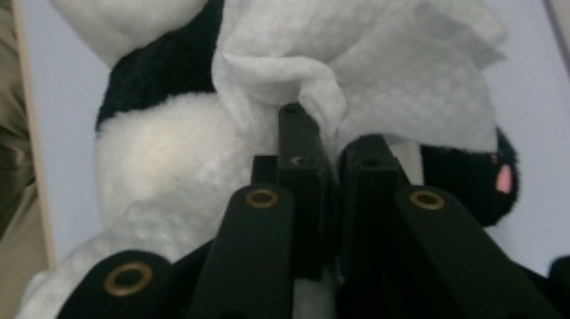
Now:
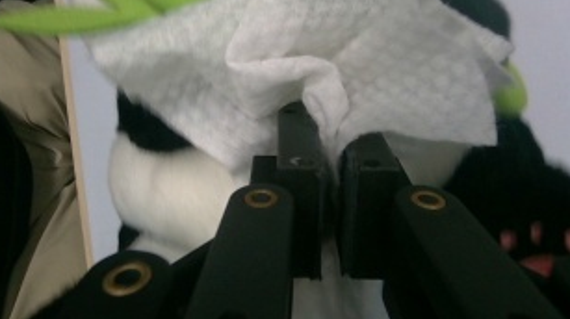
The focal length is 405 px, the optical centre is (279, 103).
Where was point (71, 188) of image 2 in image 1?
[32, 188]
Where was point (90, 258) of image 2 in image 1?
[52, 259]
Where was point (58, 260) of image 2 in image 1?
[21, 259]
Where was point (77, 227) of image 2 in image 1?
[39, 225]
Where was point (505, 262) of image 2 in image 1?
on the gripper
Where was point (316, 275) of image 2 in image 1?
on the gripper
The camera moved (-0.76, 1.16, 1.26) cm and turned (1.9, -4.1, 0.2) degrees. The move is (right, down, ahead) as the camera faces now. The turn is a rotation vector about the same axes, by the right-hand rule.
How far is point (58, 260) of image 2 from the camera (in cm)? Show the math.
In image 1: (21, 259)
Lens distortion: small
Without the rotation = (21, 259) rotated by (-1.9, 4.1, -0.2) degrees = (58, 269)
Shift in y = 269 - 260 = 9 px, too small to triangulate
Depth by eye ≈ 31.1 cm
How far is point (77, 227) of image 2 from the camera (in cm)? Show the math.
In image 1: (39, 225)
Lens distortion: small
Without the rotation = (39, 225) rotated by (-1.9, 4.1, -0.2) degrees = (75, 236)
Shift in y = 236 - 227 = 9 px, too small to triangulate
Depth by eye ≈ 32.6 cm
